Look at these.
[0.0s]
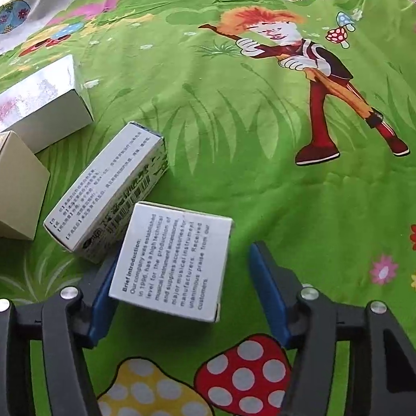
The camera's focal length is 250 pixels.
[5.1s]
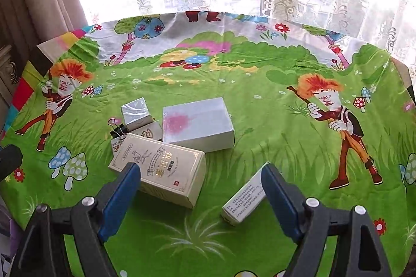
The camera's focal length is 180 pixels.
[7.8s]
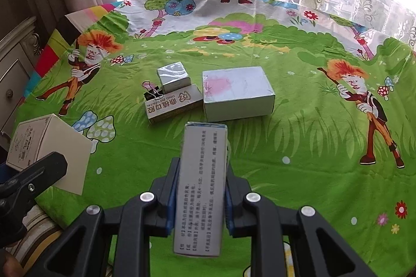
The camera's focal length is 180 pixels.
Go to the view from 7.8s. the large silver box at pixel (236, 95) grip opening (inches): 3.4
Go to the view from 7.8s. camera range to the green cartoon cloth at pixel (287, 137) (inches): 8.3
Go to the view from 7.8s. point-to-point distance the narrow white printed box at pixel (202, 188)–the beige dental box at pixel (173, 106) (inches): 6.7
